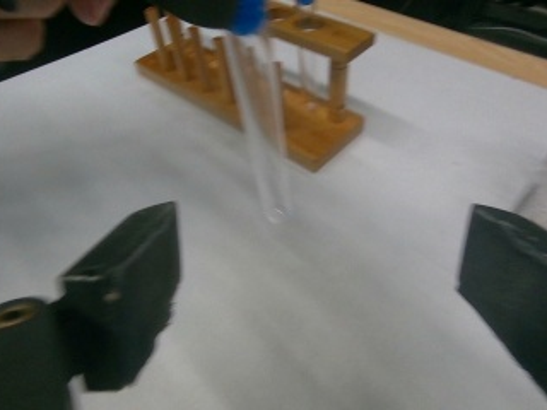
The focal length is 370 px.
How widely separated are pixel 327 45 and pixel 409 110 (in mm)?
124

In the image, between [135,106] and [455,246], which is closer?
[455,246]

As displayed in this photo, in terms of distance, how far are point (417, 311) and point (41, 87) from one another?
421mm

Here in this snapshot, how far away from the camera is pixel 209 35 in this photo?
442mm

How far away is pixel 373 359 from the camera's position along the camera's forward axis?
0.642ft

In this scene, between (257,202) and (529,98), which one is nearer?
(257,202)

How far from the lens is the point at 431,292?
8.57 inches

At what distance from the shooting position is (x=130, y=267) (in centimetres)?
6.9

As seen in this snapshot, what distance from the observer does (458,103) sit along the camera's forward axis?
1.102 feet

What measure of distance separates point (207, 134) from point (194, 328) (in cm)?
17.6

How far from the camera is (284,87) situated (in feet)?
1.111

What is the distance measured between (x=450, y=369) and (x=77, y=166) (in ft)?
1.002

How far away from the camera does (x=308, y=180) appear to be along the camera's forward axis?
0.284 m

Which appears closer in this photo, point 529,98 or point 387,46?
point 529,98

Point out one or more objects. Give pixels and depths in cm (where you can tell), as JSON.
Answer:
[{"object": "tube", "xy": [264, 128]}, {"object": "wooden rack", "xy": [296, 110], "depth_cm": 31.7}]

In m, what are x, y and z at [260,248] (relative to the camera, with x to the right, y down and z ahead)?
(-0.008, 0.029, 0.247)

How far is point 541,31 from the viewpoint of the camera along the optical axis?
162.4 centimetres

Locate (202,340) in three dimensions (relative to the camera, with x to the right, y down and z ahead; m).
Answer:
(-0.040, 0.076, 0.208)
